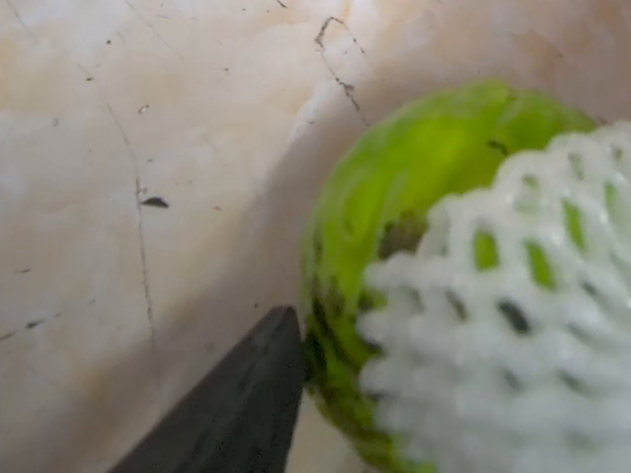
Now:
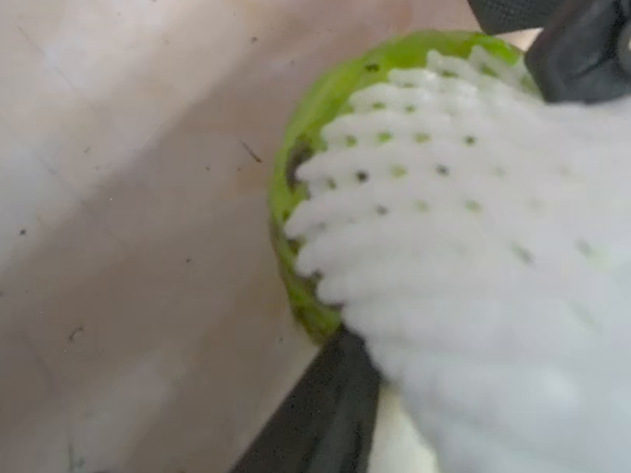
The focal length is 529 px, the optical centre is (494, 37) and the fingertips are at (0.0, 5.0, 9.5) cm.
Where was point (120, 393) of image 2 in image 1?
[173, 150]
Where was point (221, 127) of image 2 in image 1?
out of view
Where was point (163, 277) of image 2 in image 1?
[207, 78]
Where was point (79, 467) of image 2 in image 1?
[143, 192]
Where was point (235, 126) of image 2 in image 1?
out of view
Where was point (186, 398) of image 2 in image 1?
[222, 159]
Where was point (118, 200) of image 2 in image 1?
[176, 26]
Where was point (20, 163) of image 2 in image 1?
out of view
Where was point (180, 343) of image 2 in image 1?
[218, 123]
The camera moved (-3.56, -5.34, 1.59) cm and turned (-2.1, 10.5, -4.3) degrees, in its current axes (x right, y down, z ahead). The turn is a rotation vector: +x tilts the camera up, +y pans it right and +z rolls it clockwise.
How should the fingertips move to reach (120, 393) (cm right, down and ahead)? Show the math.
Same point in image 1: (173, 150)
Lens distortion: small
Corrected for the turn = (173, 150) rotated by (2.1, -10.5, 4.3) degrees = (16, 113)
Disparity in y = 113 − 393 = -280 px
Pixels from centre = 113 − 37 = 76 px
Depth = (focal length × move down − pixels from centre × move ahead) / disparity = (529 × (-5.34) − 76 × 1.59) / (-280) = (-2824.86 − 120.84) / (-280) = -2945.7 / (-280) = 10.5 cm
Right of the camera ≈ -7.5 cm
Down from the camera ≈ 6.7 cm
From the fingertips = (right, down, depth) − fingertips = (-7.5, 6.7, 10.5) − (0.0, 5.0, 9.5) = (-7.5, 1.7, 1.0) cm
Would closing now pinch that exact spot? no
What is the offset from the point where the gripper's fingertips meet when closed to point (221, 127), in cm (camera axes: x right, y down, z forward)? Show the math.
Same point in image 1: out of view, so can't triangulate
Estimated depth ≈ 14.4 cm
Right of the camera ≈ -7.5 cm
Down from the camera ≈ 2.3 cm
From the fingertips = (right, down, depth) − fingertips = (-7.5, 2.3, 14.4) − (0.0, 5.0, 9.5) = (-7.5, -2.7, 4.9) cm
Would closing now pinch that exact spot? no
